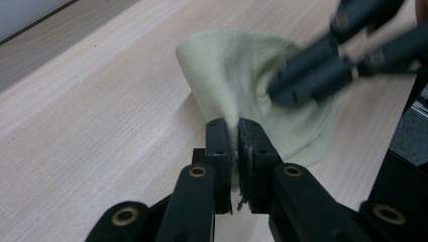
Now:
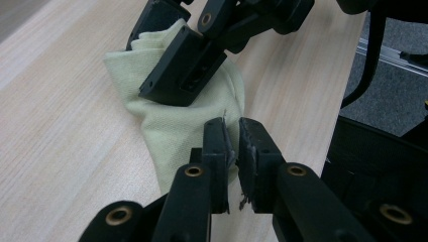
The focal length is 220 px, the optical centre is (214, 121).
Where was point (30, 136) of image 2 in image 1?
[155, 79]
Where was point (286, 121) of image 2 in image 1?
[355, 119]
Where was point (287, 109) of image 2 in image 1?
[357, 110]
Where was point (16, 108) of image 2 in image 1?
[145, 55]
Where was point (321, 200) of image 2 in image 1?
on the gripper
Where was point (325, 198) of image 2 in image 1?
on the gripper
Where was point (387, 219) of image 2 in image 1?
on the gripper
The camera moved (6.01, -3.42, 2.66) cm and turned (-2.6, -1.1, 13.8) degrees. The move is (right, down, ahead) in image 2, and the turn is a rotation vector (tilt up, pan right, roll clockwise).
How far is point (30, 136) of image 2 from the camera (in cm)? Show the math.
Same point in image 1: (155, 79)
Lens distortion: small
Without the rotation = (155, 79) rotated by (2.6, 1.1, -13.8) degrees = (149, 84)
Shift in x = 149 - 30 = 119 px
Pixels from centre = 149 - 214 = -65 px
Depth = (focal length * move right - pixels from centre * move ahead) / shift = (220 * 6.01 - (-65) * 2.66) / 119 = (1322.2 - (-172.9)) / 119 = 1495.1 / 119 = 12.6 cm
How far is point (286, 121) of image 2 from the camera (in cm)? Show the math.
Same point in image 1: (355, 119)
Lens distortion: small
Without the rotation = (355, 119) rotated by (2.6, 1.1, -13.8) degrees = (356, 74)
Shift in x = 356 - 286 = 70 px
Pixels from centre = 356 - 214 = 142 px
Depth = (focal length * move right - pixels from centre * move ahead) / shift = (220 * 6.01 - 142 * 2.66) / 70 = (1322.2 - 377.72) / 70 = 944.48 / 70 = 13.5 cm
